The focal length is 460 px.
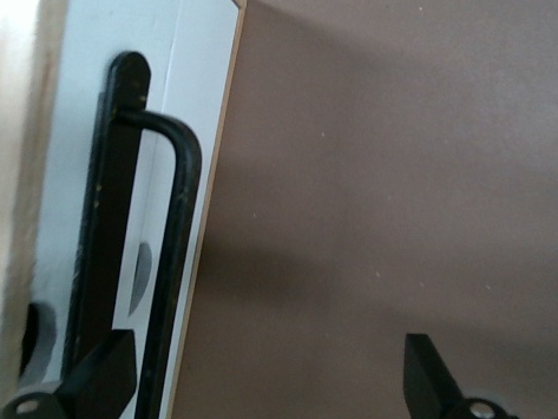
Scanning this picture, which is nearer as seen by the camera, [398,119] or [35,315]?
[35,315]

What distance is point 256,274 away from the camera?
1.138 feet

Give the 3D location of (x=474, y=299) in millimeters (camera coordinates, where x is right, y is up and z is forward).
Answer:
(140, -64, 322)

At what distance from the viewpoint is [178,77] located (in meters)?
0.230

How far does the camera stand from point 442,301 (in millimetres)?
326

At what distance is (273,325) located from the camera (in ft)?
1.151

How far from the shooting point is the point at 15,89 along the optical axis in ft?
0.410

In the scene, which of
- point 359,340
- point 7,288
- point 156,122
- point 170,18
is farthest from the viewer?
point 359,340

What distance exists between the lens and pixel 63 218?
0.159 metres

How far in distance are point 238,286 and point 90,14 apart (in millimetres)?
240

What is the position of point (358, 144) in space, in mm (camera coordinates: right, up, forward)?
(56, 46, 319)

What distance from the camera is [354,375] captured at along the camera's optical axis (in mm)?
346

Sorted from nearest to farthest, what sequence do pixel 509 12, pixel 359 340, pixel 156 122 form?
pixel 156 122 < pixel 509 12 < pixel 359 340

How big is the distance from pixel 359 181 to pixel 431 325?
0.384 ft

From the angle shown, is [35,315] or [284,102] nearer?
[35,315]

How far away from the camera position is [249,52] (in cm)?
32.2

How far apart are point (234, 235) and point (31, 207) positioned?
0.211 m

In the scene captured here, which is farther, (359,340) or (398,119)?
(359,340)

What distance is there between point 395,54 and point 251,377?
26.2cm

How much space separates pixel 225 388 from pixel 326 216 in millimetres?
159

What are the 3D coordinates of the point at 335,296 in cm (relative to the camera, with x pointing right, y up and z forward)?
(4.2, -6.4, 33.9)

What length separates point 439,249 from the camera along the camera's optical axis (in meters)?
0.321

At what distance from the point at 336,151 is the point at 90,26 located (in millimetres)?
204
